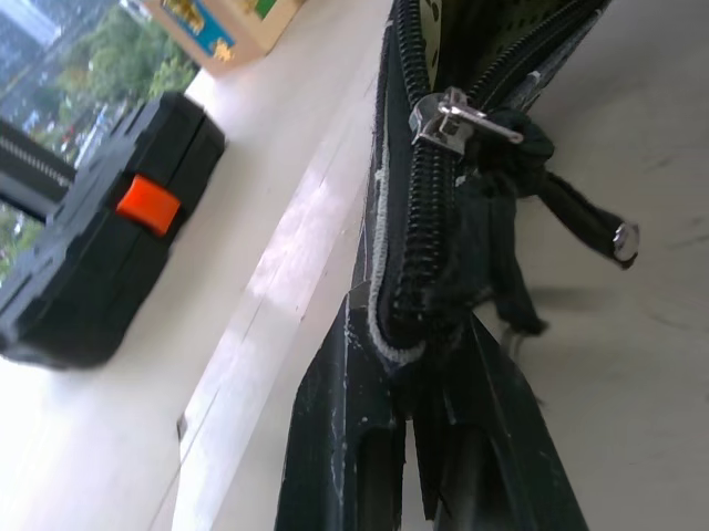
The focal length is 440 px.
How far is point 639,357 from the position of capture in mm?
111

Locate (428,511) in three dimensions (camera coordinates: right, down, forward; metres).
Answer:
(0.011, 0.038, 0.069)

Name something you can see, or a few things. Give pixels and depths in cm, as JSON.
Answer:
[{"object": "metal slider", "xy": [448, 110], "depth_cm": 6.9}]

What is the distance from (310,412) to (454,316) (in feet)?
0.079

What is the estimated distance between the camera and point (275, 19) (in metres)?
0.422

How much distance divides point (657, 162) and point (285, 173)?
198mm

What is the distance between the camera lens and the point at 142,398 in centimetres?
23.4

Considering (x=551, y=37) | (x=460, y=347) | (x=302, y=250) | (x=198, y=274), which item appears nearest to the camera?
(x=460, y=347)

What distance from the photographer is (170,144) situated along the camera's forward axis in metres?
0.308

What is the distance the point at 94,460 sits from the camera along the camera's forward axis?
0.750 ft

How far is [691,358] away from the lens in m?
0.105

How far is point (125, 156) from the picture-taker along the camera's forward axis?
29.8 centimetres

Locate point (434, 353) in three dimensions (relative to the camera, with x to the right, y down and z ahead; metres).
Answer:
(0.011, 0.012, 0.063)

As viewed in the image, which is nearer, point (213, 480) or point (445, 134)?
point (445, 134)

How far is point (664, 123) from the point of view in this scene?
0.143m

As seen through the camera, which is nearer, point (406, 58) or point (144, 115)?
point (406, 58)

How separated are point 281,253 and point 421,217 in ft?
0.567

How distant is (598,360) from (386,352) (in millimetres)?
82
